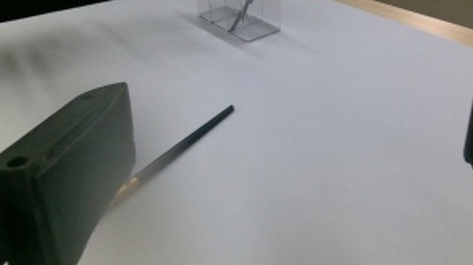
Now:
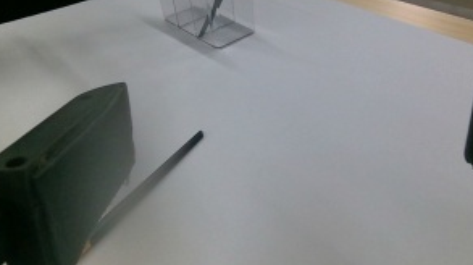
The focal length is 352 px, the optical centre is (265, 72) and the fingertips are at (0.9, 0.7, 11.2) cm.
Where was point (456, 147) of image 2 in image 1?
[456, 147]
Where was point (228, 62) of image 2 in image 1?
[255, 54]
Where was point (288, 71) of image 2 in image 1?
[309, 64]
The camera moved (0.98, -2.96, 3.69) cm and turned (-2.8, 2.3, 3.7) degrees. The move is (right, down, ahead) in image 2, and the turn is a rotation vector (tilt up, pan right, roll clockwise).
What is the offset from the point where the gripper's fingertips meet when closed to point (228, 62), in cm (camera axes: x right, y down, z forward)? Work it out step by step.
In image 1: (255, 54)
Lens distortion: small
Corrected for the turn = (255, 54) rotated by (2.8, -2.3, -3.7) degrees = (239, 38)
Shift in y = 38 - 62 = -24 px
Pixels from centre = 38 - 72 = -34 px
Depth = (focal length * move down - pixels from centre * move ahead) / shift = (352 * (-2.96) - (-34) * 3.69) / (-24) = (-1041.92 - (-125.46)) / (-24) = -916.46 / (-24) = 38.2 cm
Right of the camera = (x - centre x) * depth / focal length = (228 - 265) * 38.2 / 352 = -4.0 cm
Down from the camera = (y - centre y) * depth / focal length = (62 - 72) * 38.2 / 352 = -1.1 cm
Offset = (right, down, depth) - fingertips = (-4.0, -1.1, 38.2) - (0.9, 0.7, 11.2) = (-4.9, -1.8, 27.0) cm
Between the fingers? no
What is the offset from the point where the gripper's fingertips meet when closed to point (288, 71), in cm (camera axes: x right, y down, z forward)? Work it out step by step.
In image 1: (309, 64)
Lens distortion: small
Corrected for the turn = (309, 64) rotated by (2.8, -2.3, -3.7) degrees = (294, 44)
Shift in y = 44 - 71 = -27 px
Pixels from centre = 44 - 72 = -28 px
Depth = (focal length * move down - pixels from centre * move ahead) / shift = (352 * (-2.96) - (-28) * 3.69) / (-27) = (-1041.92 - (-103.32)) / (-27) = -938.6 / (-27) = 34.8 cm
Right of the camera = (x - centre x) * depth / focal length = (288 - 265) * 34.8 / 352 = 2.3 cm
Down from the camera = (y - centre y) * depth / focal length = (71 - 72) * 34.8 / 352 = -0.1 cm
Offset = (right, down, depth) - fingertips = (2.3, -0.1, 34.8) - (0.9, 0.7, 11.2) = (1.4, -0.8, 23.6) cm
Between the fingers? no
